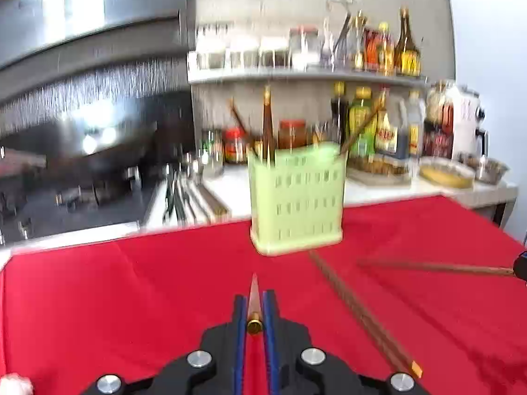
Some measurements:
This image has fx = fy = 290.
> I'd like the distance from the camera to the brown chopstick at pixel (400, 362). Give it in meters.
0.230 m
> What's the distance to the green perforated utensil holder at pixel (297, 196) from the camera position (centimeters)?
39.4 cm
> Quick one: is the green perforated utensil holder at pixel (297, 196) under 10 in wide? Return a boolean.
true
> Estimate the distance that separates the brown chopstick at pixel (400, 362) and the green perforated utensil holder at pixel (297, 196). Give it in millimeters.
254 mm
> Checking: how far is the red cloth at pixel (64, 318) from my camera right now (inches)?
12.0 in
